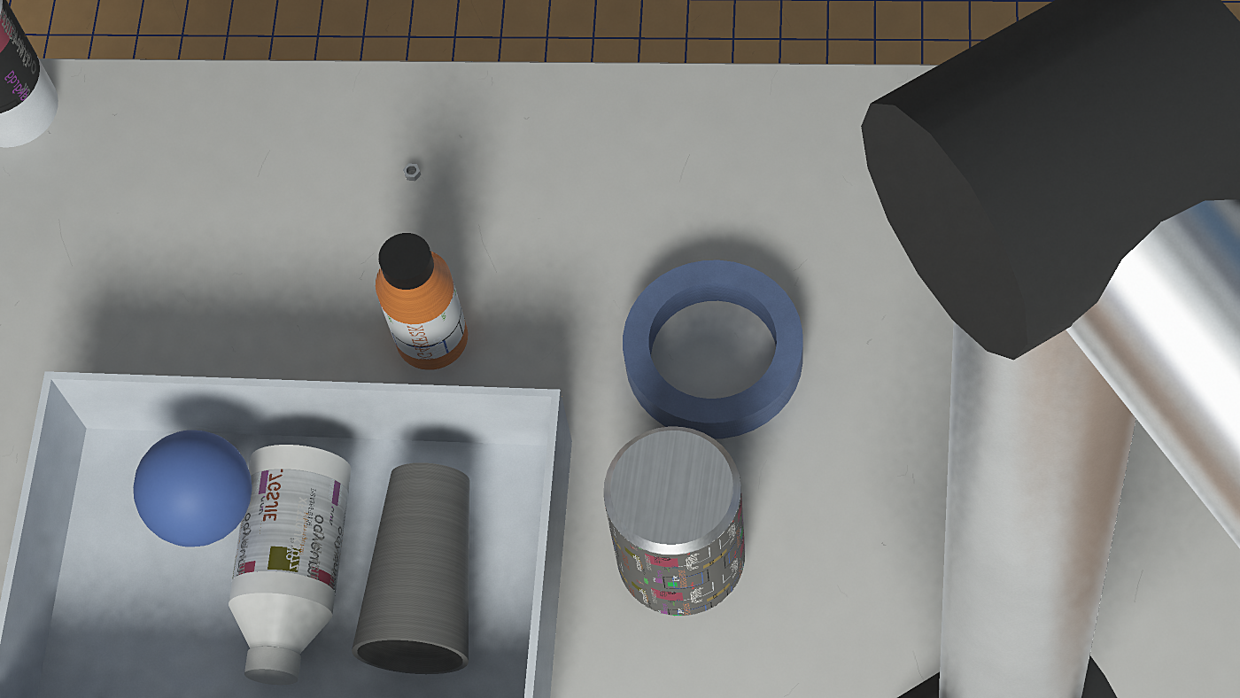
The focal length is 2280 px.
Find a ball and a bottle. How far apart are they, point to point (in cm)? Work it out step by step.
Ball: at (192, 488), depth ≈ 125.2 cm
Bottle: at (420, 303), depth ≈ 130.9 cm
Difference across the image ≈ 15.8 cm
Depth difference = 130.9 - 125.2 = 5.7 cm
Straight-line distance = √(difference across the image² + depth difference²) = √(15.8² + 5.7²) = 16.8 cm
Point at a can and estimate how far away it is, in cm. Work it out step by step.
Pixel: (676, 520)
Edge pixels: (610, 532), (741, 510)
Apparent size = √((741 - 610)² + (532 - 510)²) = 133 px
Actual size ≈ 7.1 cm
Distance = focal length · actual size / apparent size = 2280 · 7.1 / 133 = 121.7 cm
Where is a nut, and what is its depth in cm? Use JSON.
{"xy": [414, 174], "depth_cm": 143.5}
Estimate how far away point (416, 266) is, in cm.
129.1
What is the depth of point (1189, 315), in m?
0.627
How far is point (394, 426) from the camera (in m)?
1.341
